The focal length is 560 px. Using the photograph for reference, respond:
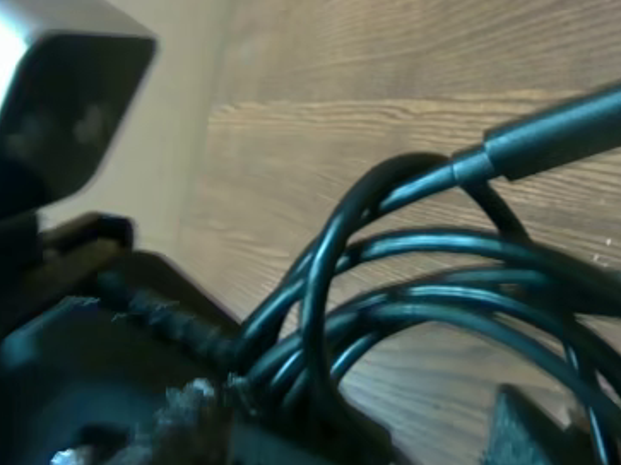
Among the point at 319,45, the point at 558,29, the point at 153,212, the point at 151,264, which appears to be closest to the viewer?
the point at 151,264

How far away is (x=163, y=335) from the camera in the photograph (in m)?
0.132

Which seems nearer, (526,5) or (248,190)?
(526,5)

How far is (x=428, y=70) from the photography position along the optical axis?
0.434 meters

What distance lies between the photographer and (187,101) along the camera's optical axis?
2.920ft

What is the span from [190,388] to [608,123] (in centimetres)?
8.9

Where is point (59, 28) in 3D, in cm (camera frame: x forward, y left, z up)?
(9.2, 4.0, 3.3)

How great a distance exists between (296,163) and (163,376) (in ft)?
1.636

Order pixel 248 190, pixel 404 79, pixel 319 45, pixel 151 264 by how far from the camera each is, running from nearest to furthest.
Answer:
pixel 151 264 < pixel 404 79 < pixel 319 45 < pixel 248 190

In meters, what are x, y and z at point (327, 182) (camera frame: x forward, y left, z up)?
(0.543, -0.018, 0.050)

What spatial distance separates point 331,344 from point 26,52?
0.072m

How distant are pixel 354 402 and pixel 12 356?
372 millimetres

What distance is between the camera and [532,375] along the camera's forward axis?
0.311 m

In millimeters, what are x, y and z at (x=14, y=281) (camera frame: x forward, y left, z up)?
(133, 66, -11)

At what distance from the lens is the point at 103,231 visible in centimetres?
16.9

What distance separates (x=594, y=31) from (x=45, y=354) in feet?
1.067

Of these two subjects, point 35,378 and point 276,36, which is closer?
point 35,378

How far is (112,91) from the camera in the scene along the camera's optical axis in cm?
11.6

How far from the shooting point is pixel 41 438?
0.111 meters

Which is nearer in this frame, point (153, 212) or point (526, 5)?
point (526, 5)

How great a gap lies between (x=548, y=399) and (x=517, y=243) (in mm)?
249

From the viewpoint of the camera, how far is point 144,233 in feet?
2.948

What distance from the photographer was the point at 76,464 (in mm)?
113
